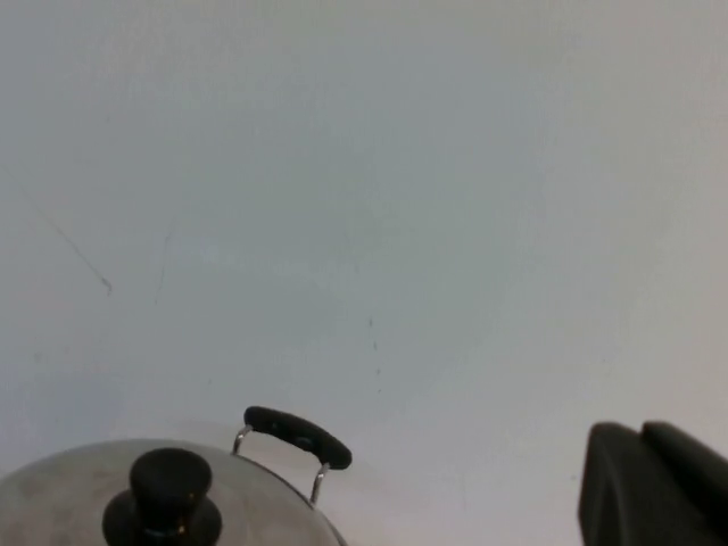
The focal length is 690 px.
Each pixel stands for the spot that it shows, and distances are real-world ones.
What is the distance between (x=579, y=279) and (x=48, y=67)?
0.386 meters

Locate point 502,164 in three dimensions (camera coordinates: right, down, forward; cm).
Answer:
(9.5, -8.4, 46.9)

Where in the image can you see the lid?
(69,501)

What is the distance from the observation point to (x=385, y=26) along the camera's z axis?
0.450 metres

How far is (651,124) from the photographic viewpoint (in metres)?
0.461

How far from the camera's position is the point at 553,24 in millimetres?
448

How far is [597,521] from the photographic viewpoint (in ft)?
0.355

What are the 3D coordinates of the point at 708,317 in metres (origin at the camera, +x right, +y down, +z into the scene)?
(0.244, 0.021, 0.491)

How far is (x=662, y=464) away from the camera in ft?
0.323

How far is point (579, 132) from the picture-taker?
0.464 m

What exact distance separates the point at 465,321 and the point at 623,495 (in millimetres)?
410

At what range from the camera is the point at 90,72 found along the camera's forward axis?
1.501 ft

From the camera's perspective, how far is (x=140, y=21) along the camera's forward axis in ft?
1.476

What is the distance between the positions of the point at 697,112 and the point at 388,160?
205 mm

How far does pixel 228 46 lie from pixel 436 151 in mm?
153
